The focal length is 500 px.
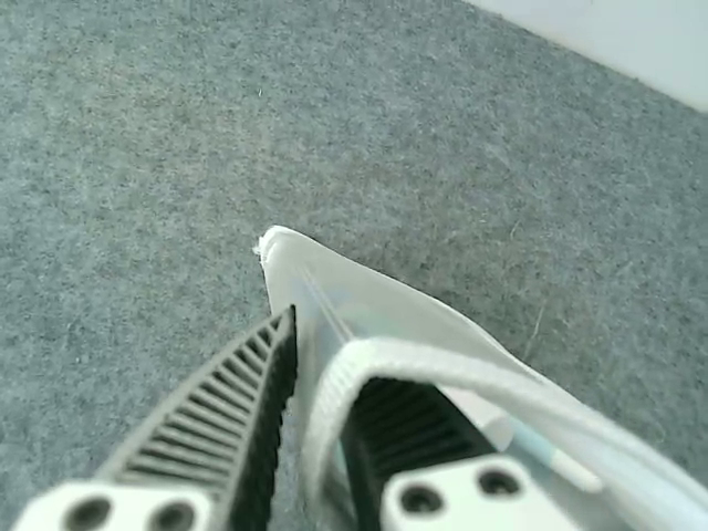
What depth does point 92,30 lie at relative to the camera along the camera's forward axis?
14.62 inches

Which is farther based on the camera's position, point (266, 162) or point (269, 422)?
point (266, 162)

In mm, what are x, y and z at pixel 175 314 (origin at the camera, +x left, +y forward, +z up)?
(107, 299, -27)

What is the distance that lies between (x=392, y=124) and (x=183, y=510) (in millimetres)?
358

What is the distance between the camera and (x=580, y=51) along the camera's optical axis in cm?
47.4

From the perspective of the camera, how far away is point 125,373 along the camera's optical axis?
282mm

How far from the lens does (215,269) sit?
12.38 inches

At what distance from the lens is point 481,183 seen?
38.8 cm

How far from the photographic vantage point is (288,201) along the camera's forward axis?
0.345 metres

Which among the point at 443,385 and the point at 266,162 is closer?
the point at 443,385

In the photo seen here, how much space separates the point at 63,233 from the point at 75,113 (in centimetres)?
9.2

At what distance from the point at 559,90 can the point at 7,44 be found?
440 millimetres

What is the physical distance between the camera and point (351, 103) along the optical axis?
0.393 metres

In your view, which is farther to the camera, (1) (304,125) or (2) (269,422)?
(1) (304,125)

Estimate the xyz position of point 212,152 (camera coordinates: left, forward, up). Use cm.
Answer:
(9.9, 34.9, 8.2)

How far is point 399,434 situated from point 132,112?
0.336 m

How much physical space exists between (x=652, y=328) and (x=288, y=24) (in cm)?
36.9

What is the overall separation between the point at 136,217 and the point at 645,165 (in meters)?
0.410

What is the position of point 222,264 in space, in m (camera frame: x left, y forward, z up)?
(0.083, 0.316, 0.003)

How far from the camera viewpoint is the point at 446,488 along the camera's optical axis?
0.238 ft

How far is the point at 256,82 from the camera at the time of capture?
0.381 metres
